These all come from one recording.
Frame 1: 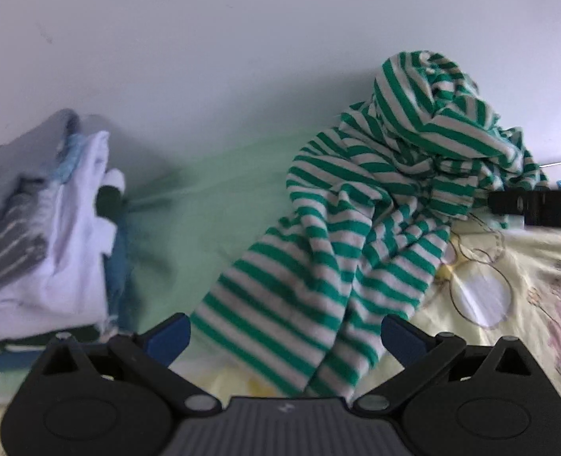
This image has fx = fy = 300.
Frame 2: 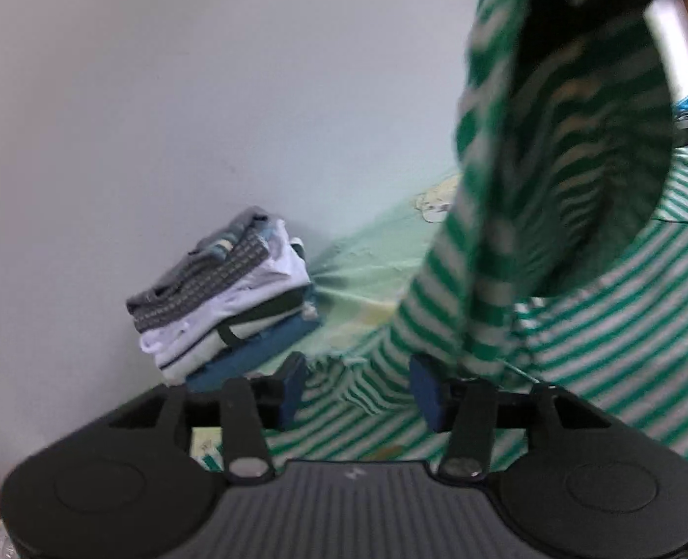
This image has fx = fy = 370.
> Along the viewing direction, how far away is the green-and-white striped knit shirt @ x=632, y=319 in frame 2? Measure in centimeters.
~20.6 centimetres
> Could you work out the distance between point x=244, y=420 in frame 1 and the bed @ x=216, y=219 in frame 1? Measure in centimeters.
~24.4 centimetres
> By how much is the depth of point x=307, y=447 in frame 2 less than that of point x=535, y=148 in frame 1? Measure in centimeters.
12.1 centimetres
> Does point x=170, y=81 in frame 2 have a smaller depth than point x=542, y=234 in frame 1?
no
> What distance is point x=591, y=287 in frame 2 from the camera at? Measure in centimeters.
~25.2 centimetres
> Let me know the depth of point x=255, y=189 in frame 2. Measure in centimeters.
~57.2 centimetres
